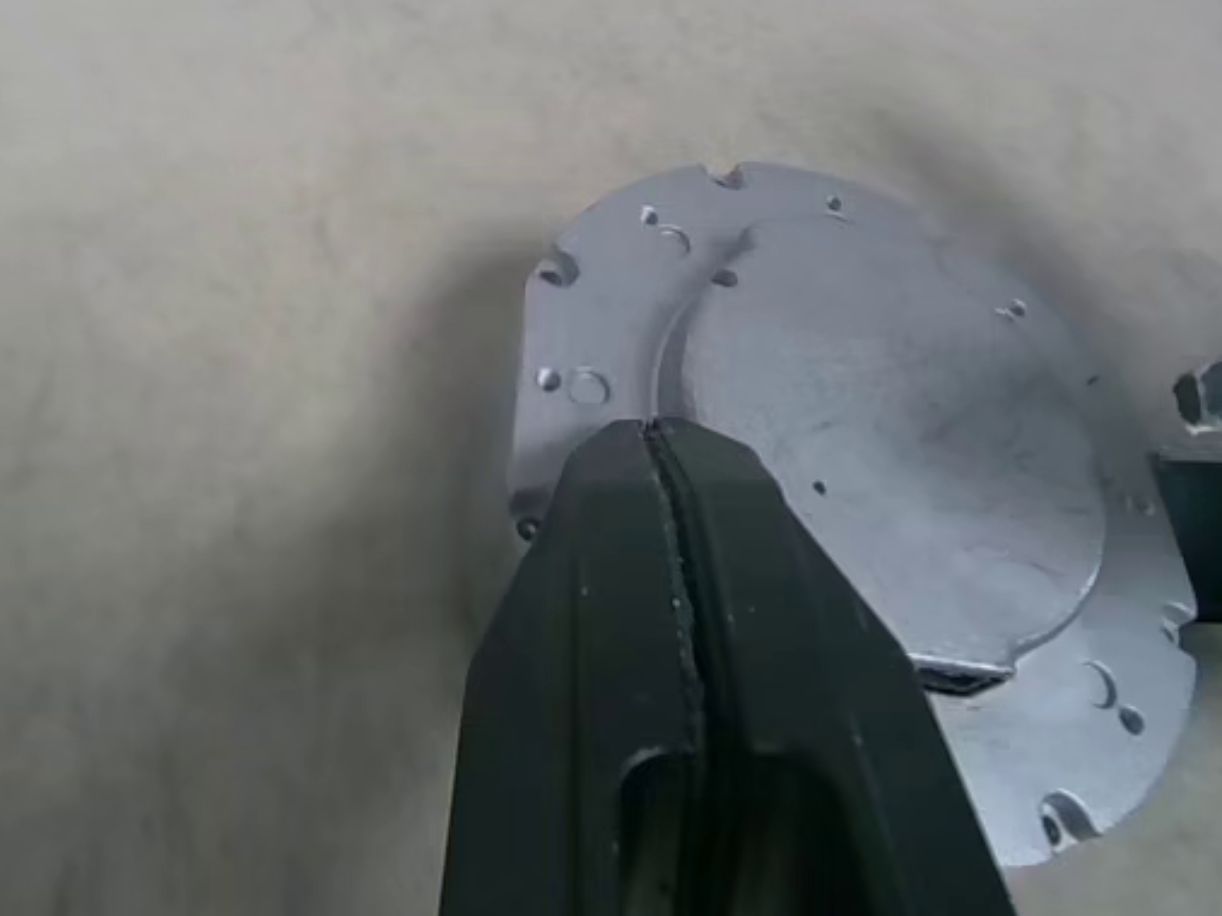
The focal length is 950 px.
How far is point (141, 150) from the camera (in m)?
0.14
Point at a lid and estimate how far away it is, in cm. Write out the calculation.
Pixel: (856, 437)
Opposite edges: (551, 253), (1191, 695)
Size in the image = √((1191 - 551)² + (695 - 253)²) = 778 px
True size ≈ 9.6 cm
Distance = focal length · true size / size in the image = 950 · 9.6 / 778 = 11.7 cm
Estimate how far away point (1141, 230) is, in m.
0.23
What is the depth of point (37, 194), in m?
0.13
